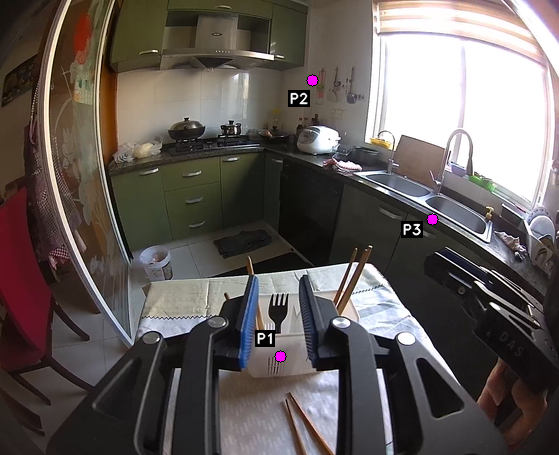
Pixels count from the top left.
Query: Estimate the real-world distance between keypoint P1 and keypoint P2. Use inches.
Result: 86.9 inches.
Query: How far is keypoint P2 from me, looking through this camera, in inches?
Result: 67.5 inches.
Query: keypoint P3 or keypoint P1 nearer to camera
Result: Keypoint P1.
